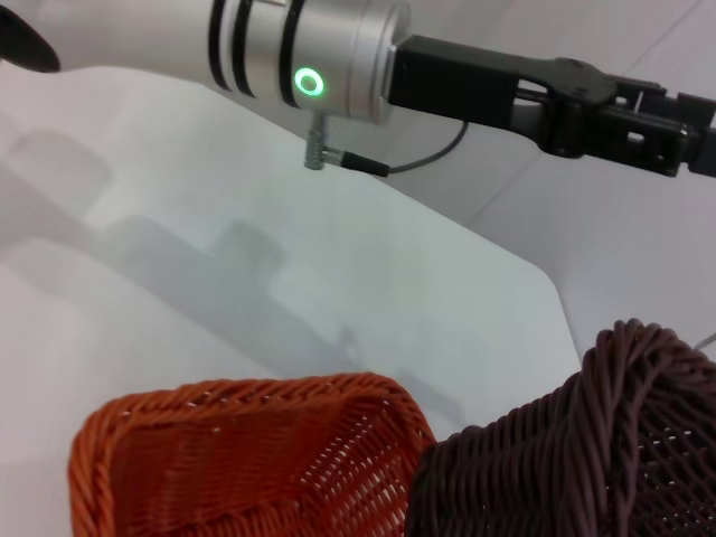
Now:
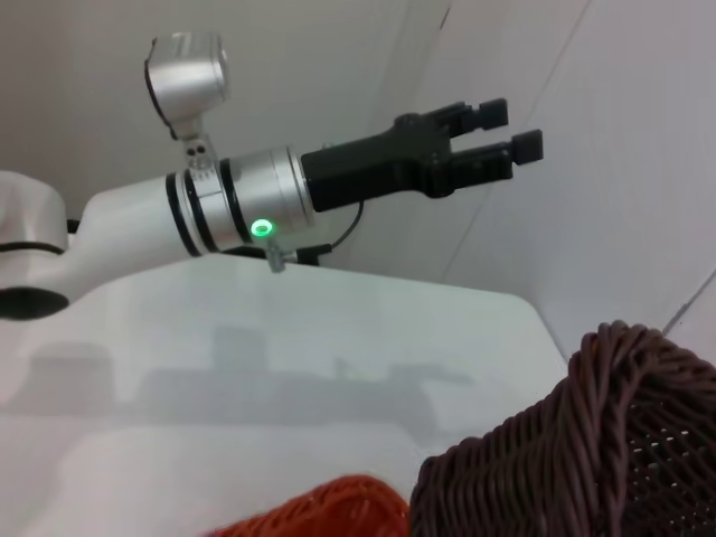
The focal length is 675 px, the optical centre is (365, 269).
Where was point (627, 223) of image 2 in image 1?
[692, 221]
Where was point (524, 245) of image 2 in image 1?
[560, 220]
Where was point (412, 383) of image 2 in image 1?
[424, 315]
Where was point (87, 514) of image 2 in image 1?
[53, 327]
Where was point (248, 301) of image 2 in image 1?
[276, 172]
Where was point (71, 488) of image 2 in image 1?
[40, 293]
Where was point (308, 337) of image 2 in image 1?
[329, 231]
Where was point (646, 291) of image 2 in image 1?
[693, 296]
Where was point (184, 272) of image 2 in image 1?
[214, 117]
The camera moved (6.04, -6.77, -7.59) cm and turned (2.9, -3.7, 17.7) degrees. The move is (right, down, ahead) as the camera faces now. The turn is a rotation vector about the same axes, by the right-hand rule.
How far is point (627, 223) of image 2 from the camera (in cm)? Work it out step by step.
Same point in image 1: (692, 221)
Lens distortion: small
Without the rotation = (692, 221) rotated by (-2.9, 3.7, -17.7) degrees = (719, 147)
Shift in x = 719 − 627 = 92 px
Pixels from centre = 719 − 365 = 354 px
Depth = (focal length × move right − pixels from centre × move ahead) ÷ shift = (675 × 6.04 − 354 × (-7.59)) ÷ 92 = (4077 − (-2686.86)) ÷ 92 = 6763.86 ÷ 92 = 73.5 cm
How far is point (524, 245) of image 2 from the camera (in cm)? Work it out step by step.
Same point in image 1: (560, 220)
Lens distortion: small
Without the rotation = (560, 220) rotated by (-2.9, 3.7, -17.7) degrees = (587, 189)
Shift in x = 587 − 524 = 63 px
Pixels from centre = 587 − 365 = 222 px
Depth = (focal length × move right − pixels from centre × move ahead) ÷ shift = (675 × 6.04 − 222 × (-7.59)) ÷ 63 = (4077 − (-1684.98)) ÷ 63 = 5761.98 ÷ 63 = 91.5 cm
